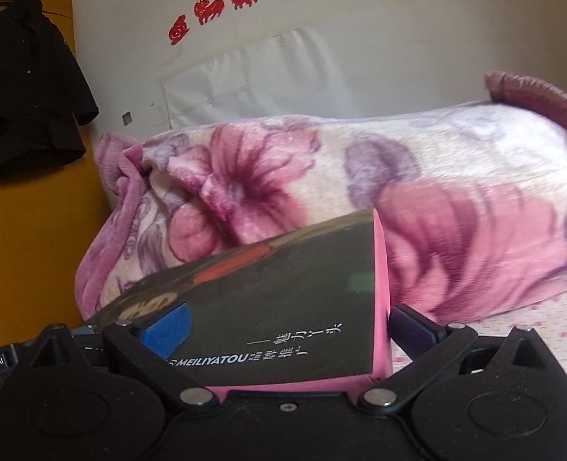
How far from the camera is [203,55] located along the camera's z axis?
44.57 inches

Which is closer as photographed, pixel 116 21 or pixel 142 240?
pixel 142 240

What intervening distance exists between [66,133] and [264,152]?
1.088 metres

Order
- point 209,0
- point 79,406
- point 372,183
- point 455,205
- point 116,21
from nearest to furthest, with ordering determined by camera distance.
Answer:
point 79,406 → point 455,205 → point 372,183 → point 209,0 → point 116,21

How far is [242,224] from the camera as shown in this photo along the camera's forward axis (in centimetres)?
51.6

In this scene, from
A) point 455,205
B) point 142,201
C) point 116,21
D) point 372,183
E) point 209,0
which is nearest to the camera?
point 455,205

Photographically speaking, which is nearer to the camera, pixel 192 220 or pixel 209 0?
pixel 192 220

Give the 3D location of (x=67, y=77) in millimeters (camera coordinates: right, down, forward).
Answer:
(-1007, -712, 1056)

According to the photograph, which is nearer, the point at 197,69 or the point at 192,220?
the point at 192,220

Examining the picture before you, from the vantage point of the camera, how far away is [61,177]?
1.189 m

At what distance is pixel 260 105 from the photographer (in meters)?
1.126

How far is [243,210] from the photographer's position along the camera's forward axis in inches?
20.90

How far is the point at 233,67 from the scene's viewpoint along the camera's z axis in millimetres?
1114

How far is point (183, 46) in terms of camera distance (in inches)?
44.91

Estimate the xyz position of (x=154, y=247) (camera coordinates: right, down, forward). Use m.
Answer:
(-0.288, 0.037, 0.654)

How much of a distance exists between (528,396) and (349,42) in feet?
3.898

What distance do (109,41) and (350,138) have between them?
1485mm

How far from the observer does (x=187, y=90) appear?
3.917ft

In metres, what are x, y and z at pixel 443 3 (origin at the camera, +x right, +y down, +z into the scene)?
(0.591, -0.852, 0.809)

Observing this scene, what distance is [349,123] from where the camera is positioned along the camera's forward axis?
1.935ft

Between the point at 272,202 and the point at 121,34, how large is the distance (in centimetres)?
142.4

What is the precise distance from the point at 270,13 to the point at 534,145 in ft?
3.478

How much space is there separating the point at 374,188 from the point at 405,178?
0.164 feet
